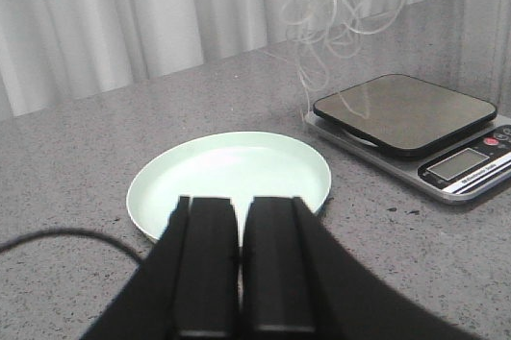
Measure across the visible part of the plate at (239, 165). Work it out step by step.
Actual span: about 18.5 cm
Edges: (129, 187), (329, 187)
Span in pixels = 329 - 129 = 200 px
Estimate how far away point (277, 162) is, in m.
0.478
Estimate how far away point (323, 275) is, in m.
0.080
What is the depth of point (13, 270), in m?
0.392
